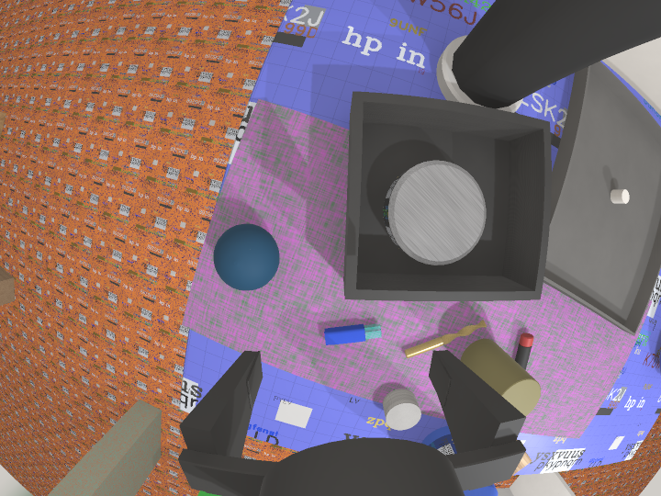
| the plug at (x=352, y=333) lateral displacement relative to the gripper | 1 cm right |
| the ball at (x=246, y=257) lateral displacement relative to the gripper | 7 cm left |
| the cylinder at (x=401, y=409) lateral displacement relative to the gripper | 6 cm right |
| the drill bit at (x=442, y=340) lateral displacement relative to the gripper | 10 cm right |
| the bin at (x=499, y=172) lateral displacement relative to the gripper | 15 cm right |
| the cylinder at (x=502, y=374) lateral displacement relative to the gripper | 14 cm right |
